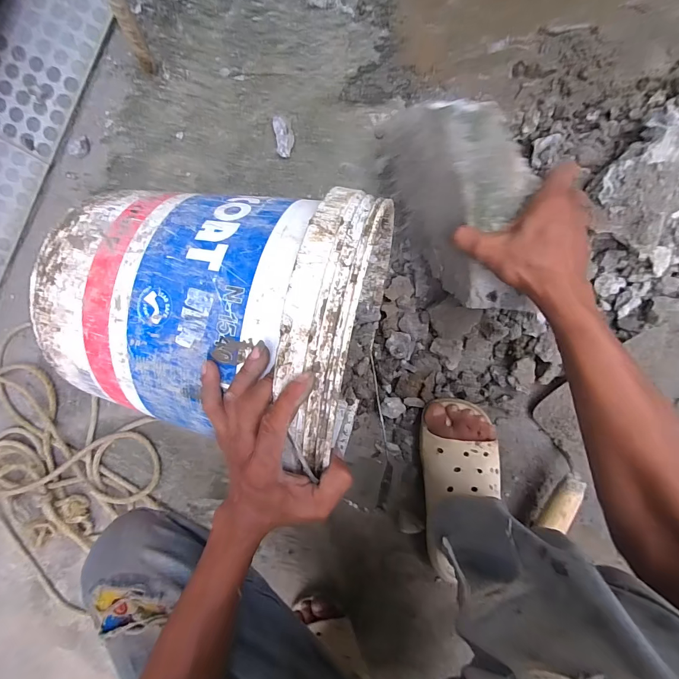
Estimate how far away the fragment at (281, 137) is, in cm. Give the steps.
Edges: (280, 115), (287, 158)
True size ≈ 6.7 cm
Size in the image = sqrt((287 - 280)^2 + (158 - 115)^2) = 44 px
Focal length ≈ 360 px
Depth = focal length * true size / size in the image = 360 * 6.7 / 44 = 54.8 cm
